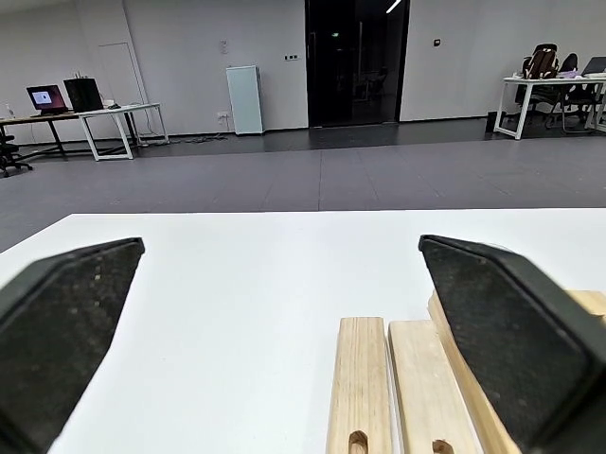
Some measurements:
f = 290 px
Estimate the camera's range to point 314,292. 34.5 centimeters
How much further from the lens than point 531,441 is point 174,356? 21.7 centimeters
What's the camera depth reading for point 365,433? 18.3 centimeters
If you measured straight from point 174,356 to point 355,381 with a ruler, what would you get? 16.9 centimeters
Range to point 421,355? 23.2 centimeters
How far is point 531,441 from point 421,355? 19.5 centimeters
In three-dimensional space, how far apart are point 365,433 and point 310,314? 13.6 centimeters
